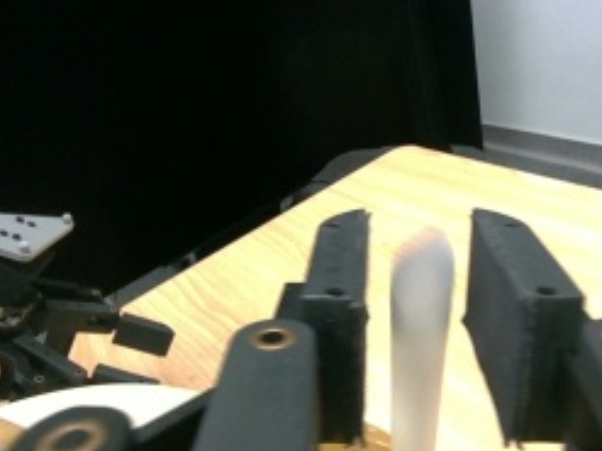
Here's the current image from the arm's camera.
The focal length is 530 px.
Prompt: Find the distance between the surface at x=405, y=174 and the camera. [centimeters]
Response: approx. 64.2cm

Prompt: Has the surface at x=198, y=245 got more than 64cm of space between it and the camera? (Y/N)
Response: Y

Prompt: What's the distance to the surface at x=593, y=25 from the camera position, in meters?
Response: approx. 1.408m

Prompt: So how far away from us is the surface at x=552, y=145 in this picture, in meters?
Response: approx. 1.723m

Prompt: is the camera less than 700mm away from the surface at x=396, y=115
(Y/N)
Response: N

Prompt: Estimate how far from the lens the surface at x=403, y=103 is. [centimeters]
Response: approx. 174.3cm

